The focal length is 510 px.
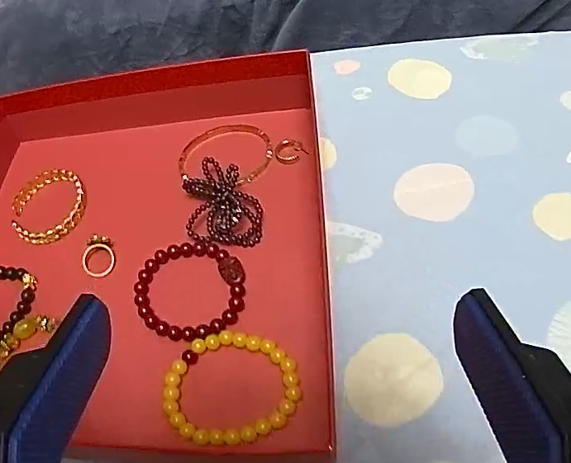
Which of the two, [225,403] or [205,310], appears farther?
[205,310]

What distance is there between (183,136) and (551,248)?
0.813 feet

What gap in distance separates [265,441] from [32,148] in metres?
0.285

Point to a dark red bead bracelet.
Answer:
(190, 291)

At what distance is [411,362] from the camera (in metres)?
0.236

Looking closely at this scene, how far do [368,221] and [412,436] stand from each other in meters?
0.123

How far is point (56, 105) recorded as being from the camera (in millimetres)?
340

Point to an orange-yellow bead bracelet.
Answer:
(232, 389)

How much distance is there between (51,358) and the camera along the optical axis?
3.55 inches

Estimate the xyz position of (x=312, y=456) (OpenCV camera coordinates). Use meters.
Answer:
(0.010, 0.086, 0.181)

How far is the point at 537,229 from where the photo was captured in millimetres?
268

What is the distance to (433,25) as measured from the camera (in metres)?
0.779

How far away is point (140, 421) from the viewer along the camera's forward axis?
234mm

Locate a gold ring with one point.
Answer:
[100,257]

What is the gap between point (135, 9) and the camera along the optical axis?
2.372 feet

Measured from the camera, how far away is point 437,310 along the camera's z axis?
249 mm

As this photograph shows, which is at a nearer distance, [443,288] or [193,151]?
[443,288]

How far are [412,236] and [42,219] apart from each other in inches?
9.32

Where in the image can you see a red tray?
(322,274)

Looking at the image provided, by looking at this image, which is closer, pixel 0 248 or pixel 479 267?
pixel 479 267

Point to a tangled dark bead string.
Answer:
(225, 208)

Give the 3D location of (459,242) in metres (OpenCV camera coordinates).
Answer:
(0.095, 0.007, 0.271)
